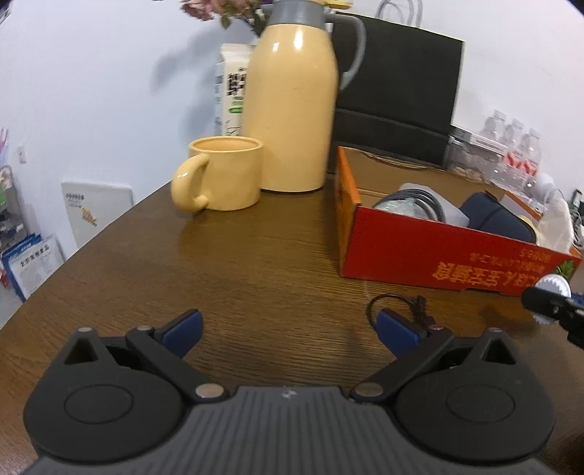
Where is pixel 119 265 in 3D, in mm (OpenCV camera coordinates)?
(-162, 21, 223)

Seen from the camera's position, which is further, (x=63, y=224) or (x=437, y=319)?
(x=63, y=224)

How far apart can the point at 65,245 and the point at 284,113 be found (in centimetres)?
127.1

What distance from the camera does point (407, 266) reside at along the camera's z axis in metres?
0.23

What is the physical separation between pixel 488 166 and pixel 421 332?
0.51m

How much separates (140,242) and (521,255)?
39.6 cm

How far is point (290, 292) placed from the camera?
0.22 metres

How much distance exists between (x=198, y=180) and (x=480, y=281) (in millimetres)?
332

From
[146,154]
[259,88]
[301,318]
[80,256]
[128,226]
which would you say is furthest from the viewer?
[146,154]

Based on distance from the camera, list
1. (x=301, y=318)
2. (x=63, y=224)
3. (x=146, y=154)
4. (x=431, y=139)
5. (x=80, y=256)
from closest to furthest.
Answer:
(x=301, y=318), (x=80, y=256), (x=431, y=139), (x=146, y=154), (x=63, y=224)

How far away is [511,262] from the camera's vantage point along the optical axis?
0.680ft

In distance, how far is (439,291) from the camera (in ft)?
0.77

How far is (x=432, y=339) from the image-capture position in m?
0.08

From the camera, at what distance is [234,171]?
12.08 inches

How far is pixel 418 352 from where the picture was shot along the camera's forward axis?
77 millimetres

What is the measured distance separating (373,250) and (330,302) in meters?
0.06

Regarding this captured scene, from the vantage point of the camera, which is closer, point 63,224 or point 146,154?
point 146,154

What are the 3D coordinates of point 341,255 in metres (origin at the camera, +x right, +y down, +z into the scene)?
(0.048, 0.010, 0.253)

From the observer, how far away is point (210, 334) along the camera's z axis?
0.18m

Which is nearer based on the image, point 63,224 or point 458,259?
point 458,259

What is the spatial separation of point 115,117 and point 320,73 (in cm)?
67.2

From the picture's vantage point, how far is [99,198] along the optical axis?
790 mm

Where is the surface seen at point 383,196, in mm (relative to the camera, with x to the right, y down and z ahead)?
(152, -78, 423)
